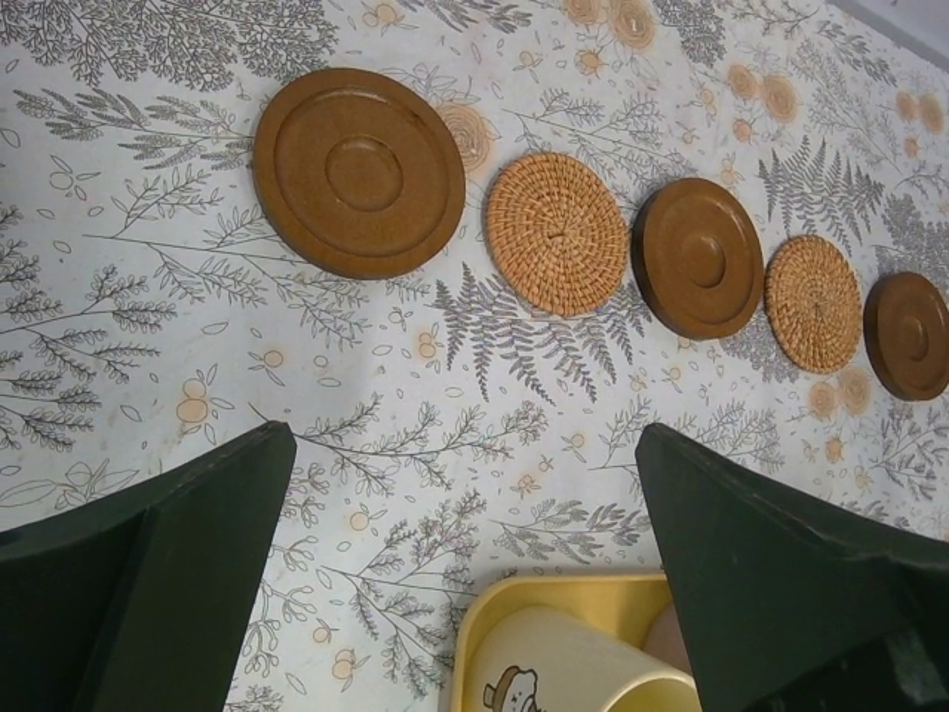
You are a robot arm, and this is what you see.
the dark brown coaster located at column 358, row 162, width ~0.107 meters
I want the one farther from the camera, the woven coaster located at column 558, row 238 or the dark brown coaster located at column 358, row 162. The woven coaster
